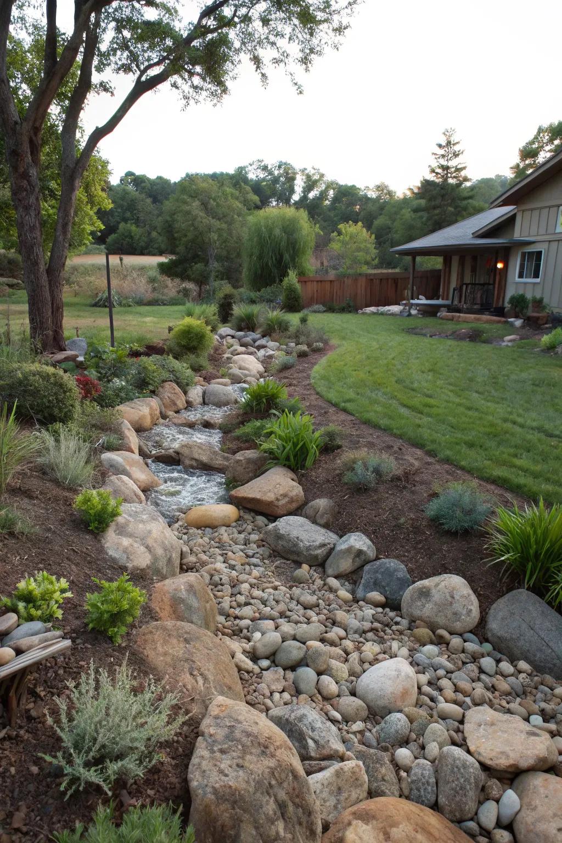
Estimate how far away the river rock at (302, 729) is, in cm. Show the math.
Edges: (268, 712), (343, 756)
Actual span ~ 44.1 cm
Apparent span = sqrt((343 - 268)**2 + (756 - 712)**2) = 87 px
Focal length ~ 550 px
Distance = focal length * actual span / apparent span = 550 * 44.1 / 87 = 278.8 cm
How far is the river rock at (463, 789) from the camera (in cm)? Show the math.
Edges: (458, 747), (458, 823)
Actual span ~ 36.3 cm
Apparent span = 823 - 747 = 76 px
Distance = focal length * actual span / apparent span = 550 * 36.3 / 76 = 262.7 cm
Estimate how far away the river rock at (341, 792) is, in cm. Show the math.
Edges: (314, 796), (367, 778)
Actual span ~ 25.2 cm
Apparent span = sqrt((367 - 314)**2 + (796 - 778)**2) = 56 px
Distance = focal length * actual span / apparent span = 550 * 25.2 / 56 = 247.5 cm
